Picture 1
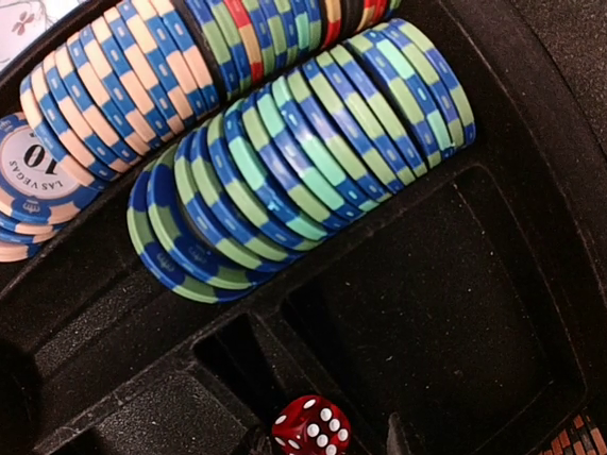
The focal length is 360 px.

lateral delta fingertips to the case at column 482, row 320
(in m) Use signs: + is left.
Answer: -0.052
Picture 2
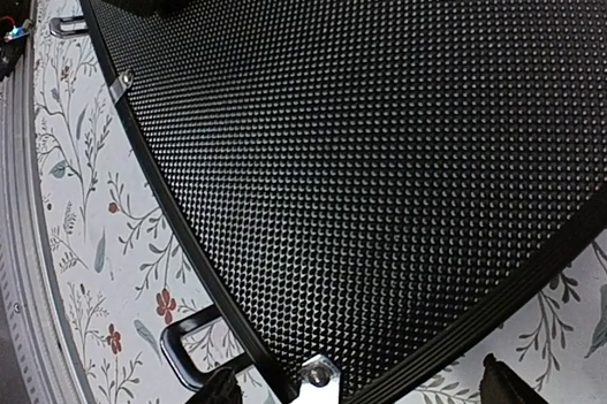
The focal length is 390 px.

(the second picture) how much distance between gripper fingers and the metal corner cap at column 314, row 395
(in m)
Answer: 0.013
